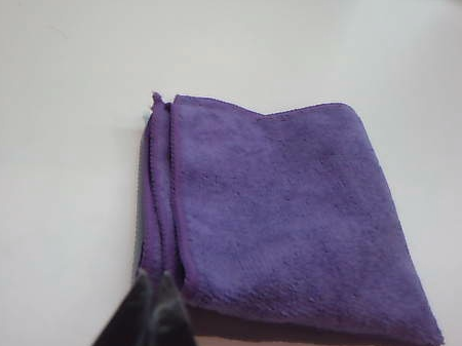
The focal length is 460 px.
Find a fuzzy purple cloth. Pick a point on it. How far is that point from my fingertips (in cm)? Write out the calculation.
Where the fingertips would meet: pixel (154, 292), depth ≈ 9.5 cm
Fuzzy purple cloth: pixel (283, 213), depth ≈ 24.6 cm
Forward = object depth - fingertip depth = 24.6 - 9.5 = 15.1 cm
Right of the fingertips ≈ 5.4 cm
Down from the fingertips ≈ 1.9 cm
Total distance = sqrt(forward^2 + right^2 + down^2) = sqrt(15.1^2 + 5.4^2 + 1.9^2) = 16.1 cm
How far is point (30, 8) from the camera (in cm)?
36.9
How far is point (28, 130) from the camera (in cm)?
27.1
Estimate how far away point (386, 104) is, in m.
0.408
